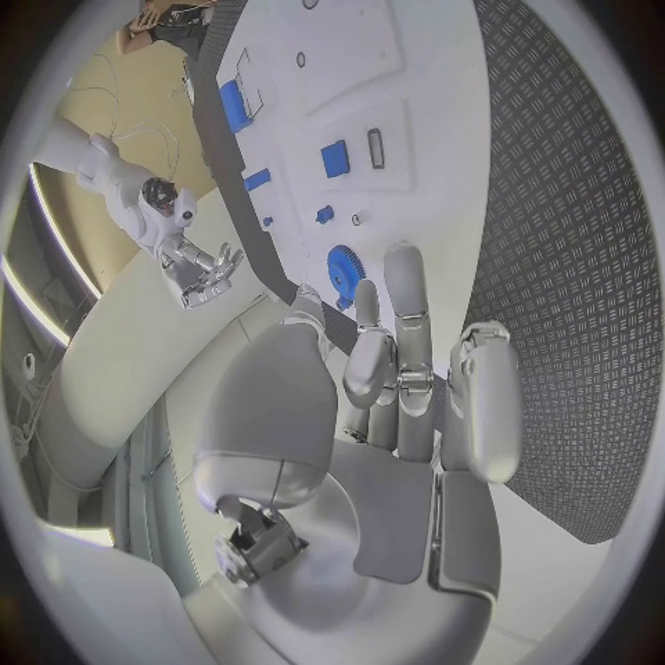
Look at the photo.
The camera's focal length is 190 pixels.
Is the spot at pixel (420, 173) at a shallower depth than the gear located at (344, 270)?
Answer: Yes.
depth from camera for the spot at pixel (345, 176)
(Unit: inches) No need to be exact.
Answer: 6 in.
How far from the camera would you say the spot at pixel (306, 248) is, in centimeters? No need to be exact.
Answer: 28 cm.
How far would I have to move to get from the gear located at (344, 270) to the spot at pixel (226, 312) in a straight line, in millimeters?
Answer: 1805 mm.
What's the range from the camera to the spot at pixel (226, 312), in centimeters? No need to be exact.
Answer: 166 cm.
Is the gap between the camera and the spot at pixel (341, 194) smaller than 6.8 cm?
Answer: No.
